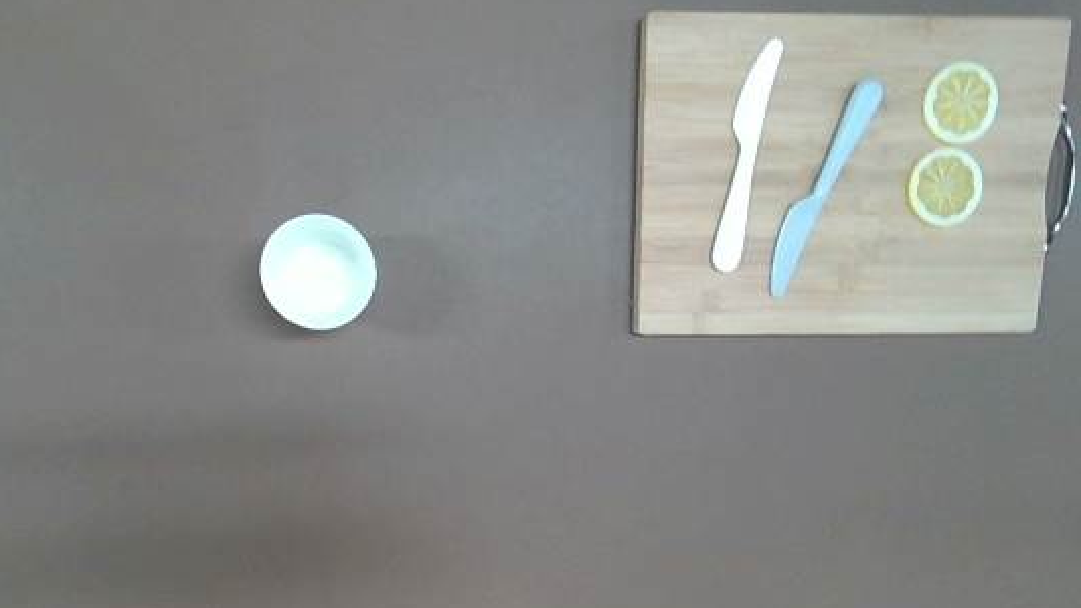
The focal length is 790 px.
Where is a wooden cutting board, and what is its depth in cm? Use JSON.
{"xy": [881, 272], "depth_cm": 61.4}
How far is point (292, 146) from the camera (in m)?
0.588
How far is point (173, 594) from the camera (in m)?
0.631
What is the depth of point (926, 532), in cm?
66.0
